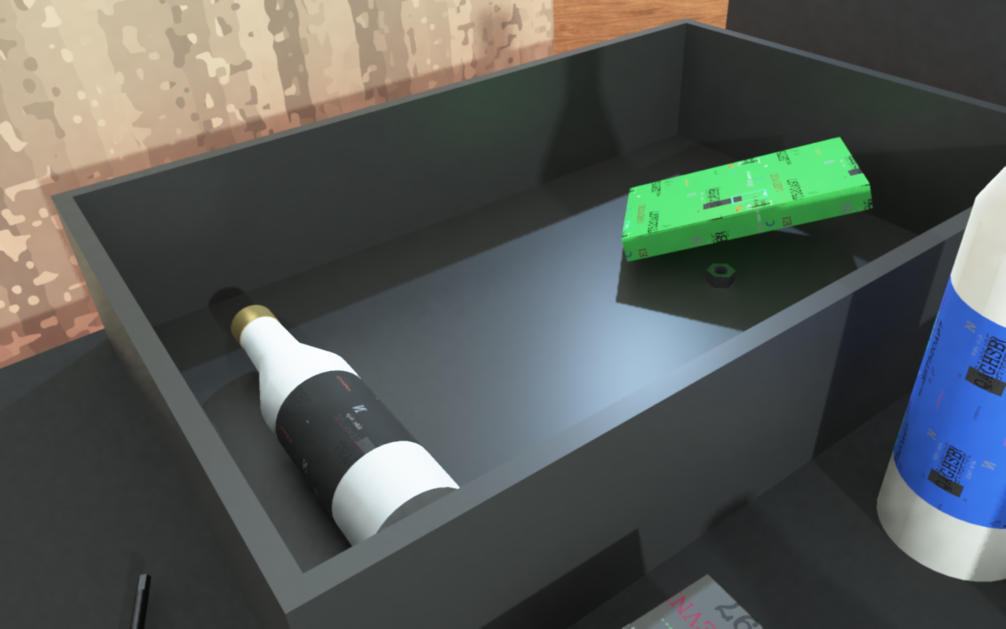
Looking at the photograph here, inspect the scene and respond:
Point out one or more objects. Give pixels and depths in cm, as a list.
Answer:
- nut (720,275): 62.4 cm
- book (744,199): 62.0 cm

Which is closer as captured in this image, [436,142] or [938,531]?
[938,531]

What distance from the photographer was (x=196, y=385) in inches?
22.00

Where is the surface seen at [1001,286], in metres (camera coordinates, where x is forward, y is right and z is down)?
(0.330, 0.203, -0.011)

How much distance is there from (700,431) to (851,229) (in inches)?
15.30

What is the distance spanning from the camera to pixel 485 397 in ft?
1.757

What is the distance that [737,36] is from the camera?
0.760 m

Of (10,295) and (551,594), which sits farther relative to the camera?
(10,295)

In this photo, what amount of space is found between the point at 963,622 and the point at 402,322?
39.6cm

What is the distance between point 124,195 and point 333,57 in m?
0.350

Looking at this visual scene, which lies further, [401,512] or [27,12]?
[27,12]

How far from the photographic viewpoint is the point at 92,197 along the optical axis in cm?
55.0

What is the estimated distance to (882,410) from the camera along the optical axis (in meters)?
0.513

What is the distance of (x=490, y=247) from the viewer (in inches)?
27.31

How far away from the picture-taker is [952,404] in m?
0.369

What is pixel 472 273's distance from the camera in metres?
0.661

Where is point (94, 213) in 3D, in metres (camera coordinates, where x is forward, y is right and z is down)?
(0.556, -0.280, -0.069)

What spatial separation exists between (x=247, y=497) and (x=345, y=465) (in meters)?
0.099
